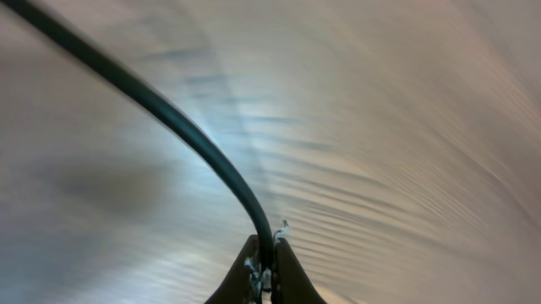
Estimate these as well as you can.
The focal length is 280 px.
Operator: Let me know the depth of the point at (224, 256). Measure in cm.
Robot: 21.7 centimetres.
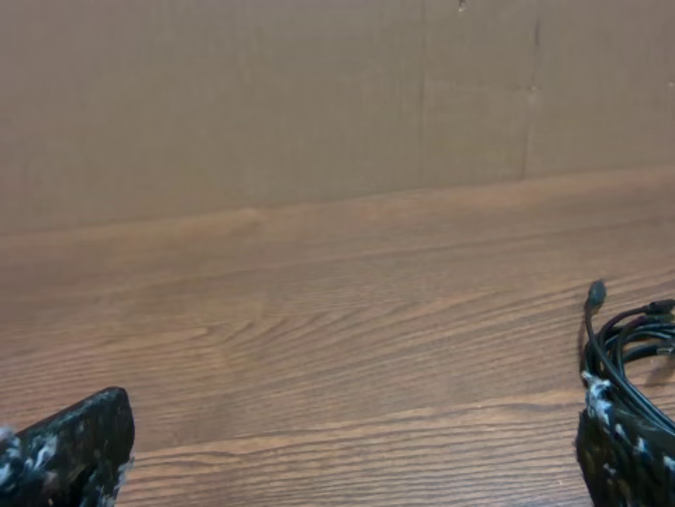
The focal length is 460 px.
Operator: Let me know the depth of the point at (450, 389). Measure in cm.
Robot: 31.5 centimetres.
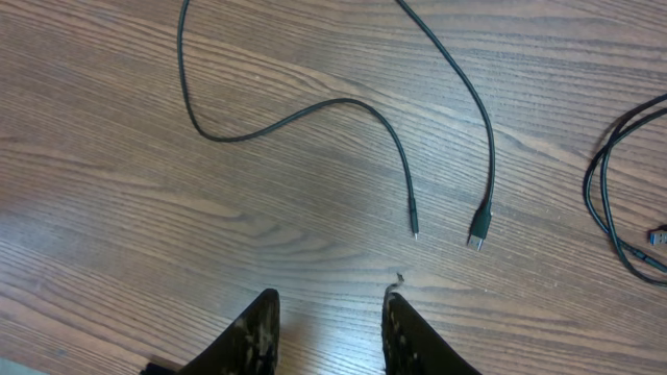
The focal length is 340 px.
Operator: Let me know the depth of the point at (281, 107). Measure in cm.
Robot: 34.4 centimetres.
